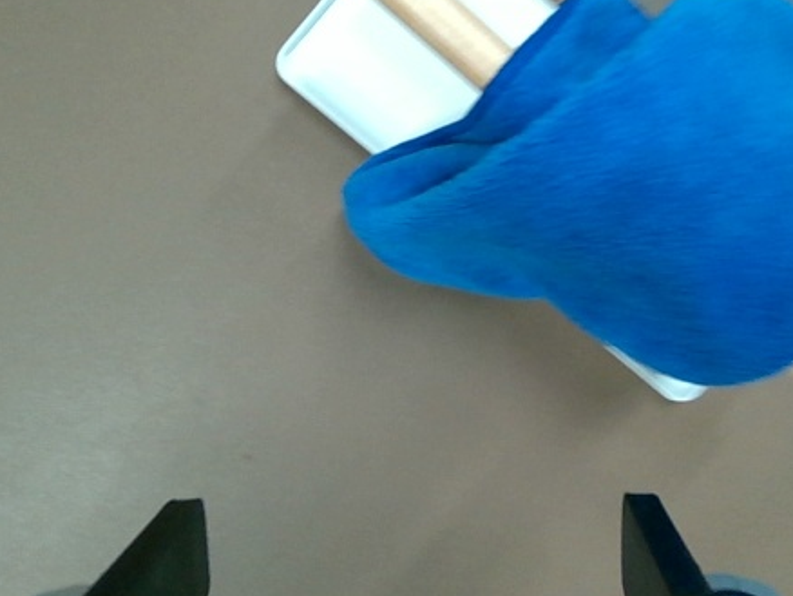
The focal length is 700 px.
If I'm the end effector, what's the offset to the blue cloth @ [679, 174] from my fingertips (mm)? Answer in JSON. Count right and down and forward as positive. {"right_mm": 65, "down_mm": -79, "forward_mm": 20}
